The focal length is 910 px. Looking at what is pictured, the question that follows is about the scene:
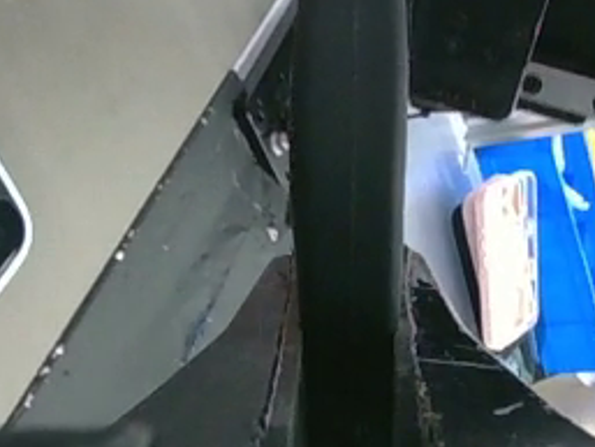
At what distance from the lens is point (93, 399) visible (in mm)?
356

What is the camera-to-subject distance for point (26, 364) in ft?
1.076

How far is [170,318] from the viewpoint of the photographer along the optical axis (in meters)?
0.407

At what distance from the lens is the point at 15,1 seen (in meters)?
0.342

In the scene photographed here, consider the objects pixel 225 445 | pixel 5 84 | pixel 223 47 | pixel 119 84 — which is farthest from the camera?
pixel 223 47

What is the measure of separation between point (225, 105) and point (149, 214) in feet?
0.328

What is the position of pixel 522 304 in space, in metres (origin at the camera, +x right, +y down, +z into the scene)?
(0.217, 0.077, 0.870)

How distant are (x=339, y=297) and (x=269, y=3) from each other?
46.7cm

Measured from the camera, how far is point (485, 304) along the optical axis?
0.815 metres

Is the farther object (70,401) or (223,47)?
(223,47)

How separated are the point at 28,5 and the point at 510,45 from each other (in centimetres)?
20.1

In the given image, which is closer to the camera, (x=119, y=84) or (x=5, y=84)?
(x=5, y=84)

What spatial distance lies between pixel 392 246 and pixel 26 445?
6.6 centimetres

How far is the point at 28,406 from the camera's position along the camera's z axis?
1.070 ft

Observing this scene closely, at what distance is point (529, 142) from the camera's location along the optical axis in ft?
3.037

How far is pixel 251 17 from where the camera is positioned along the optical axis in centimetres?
51.9

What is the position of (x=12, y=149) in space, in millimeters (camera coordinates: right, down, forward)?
(-103, -27, 332)

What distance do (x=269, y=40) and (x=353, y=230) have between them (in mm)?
450

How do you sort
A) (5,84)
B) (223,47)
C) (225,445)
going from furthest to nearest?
1. (223,47)
2. (5,84)
3. (225,445)

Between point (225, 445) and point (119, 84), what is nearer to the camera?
point (225, 445)

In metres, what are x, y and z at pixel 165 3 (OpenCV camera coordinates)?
(-0.064, -0.107, 0.436)

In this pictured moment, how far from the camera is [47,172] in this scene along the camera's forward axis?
348 mm

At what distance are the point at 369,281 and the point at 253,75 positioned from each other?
416mm
